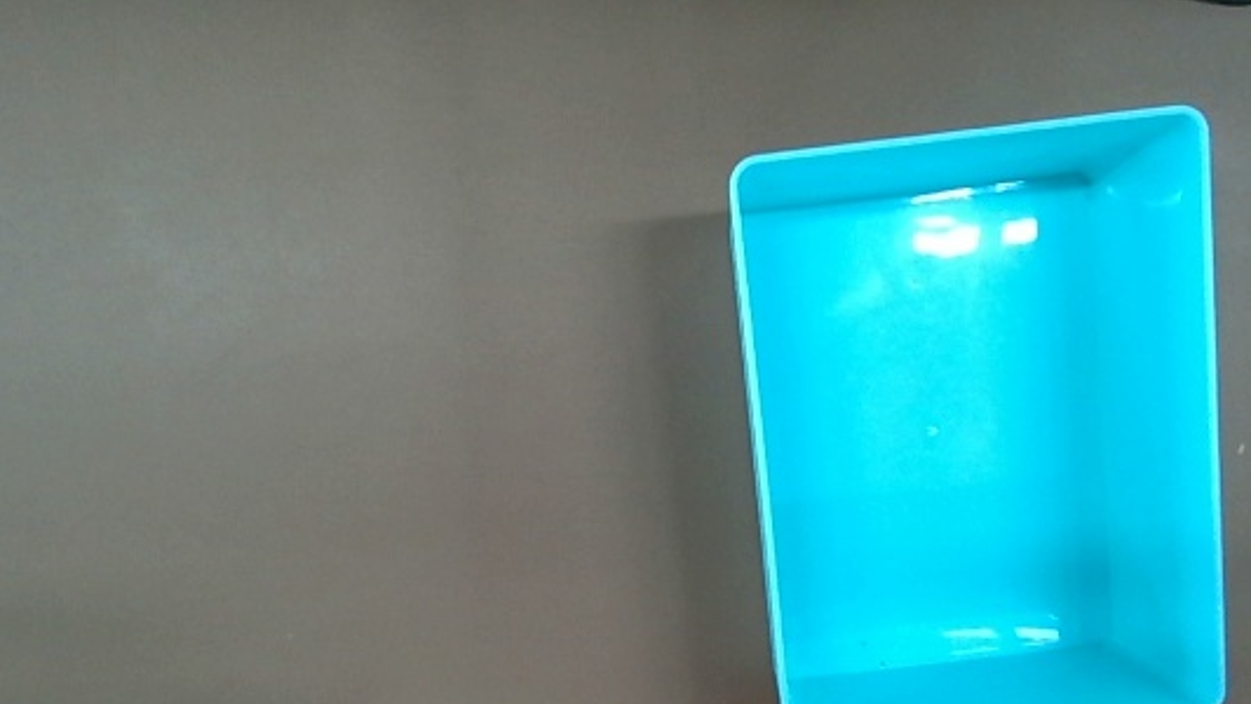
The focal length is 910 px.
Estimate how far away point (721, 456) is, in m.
0.570
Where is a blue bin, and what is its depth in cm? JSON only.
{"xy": [977, 308], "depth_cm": 55.8}
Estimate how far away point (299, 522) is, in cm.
57.6
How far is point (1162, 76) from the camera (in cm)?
53.9
